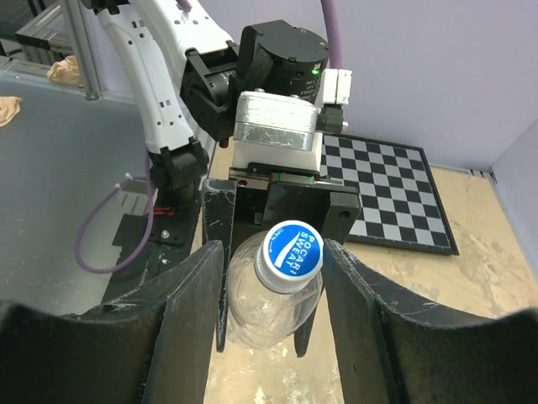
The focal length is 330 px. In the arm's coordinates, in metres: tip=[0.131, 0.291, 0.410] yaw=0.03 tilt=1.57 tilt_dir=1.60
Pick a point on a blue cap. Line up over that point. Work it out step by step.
Blue cap: at (289, 250)
Where the gripper would land: (271, 249)
Error right in the picture ≈ 0.008 m
Error up in the picture ≈ 0.000 m
Picture right, in the arm's axes = (cos(yaw), sin(yaw)) = (cos(0.03), sin(0.03)) = (1.000, 0.030)
Picture up, in the arm's axes = (-sin(yaw), cos(yaw)) = (-0.030, 1.000)
Move = error right × picture right + error up × picture up = 0.008 × (1.000, 0.030) + 0.000 × (-0.030, 1.000) = (0.008, 0.000) m
Target = tip + move = (0.131, 0.291) + (0.008, 0.000) = (0.139, 0.291) m
Length of the move = √(0.008² + 0.000²) = 0.008 m
Lined up already (within 0.02 m)? 0.008 < 0.02, so yes
